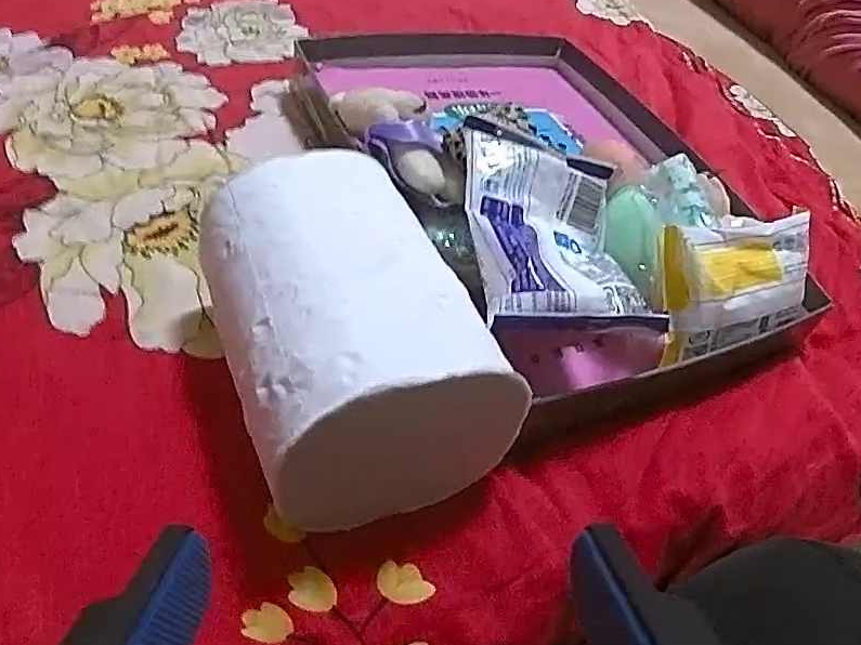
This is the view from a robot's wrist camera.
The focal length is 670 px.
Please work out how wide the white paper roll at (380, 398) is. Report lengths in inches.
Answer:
3.2 inches
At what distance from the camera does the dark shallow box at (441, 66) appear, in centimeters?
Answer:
45.1 centimeters
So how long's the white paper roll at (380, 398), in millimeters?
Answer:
142 millimeters
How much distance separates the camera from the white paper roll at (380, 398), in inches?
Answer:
7.3 inches
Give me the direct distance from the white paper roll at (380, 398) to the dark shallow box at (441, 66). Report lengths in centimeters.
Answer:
34.9 centimeters
